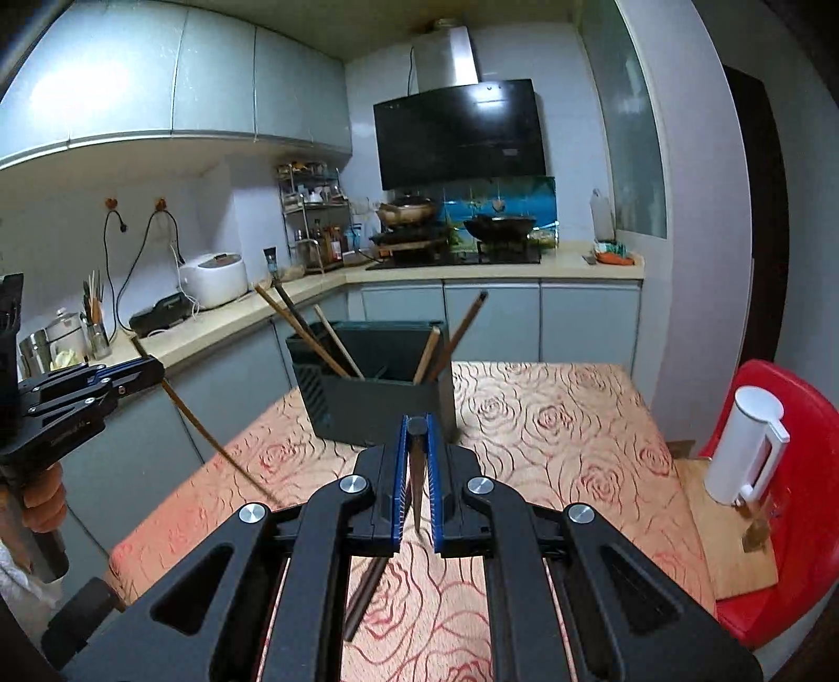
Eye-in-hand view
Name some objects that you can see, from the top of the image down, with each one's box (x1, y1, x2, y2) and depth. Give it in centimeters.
black range hood: [374, 80, 546, 190]; 129.1 cm
metal spice rack: [276, 162, 352, 274]; 141.6 cm
stainless steel pot: [376, 197, 437, 228]; 134.5 cm
black wok: [464, 215, 535, 243]; 122.4 cm
black gas stove: [368, 240, 541, 270]; 134.0 cm
white rice cooker: [179, 253, 249, 309]; 105.5 cm
dark green utensil holder: [286, 321, 456, 446]; 41.6 cm

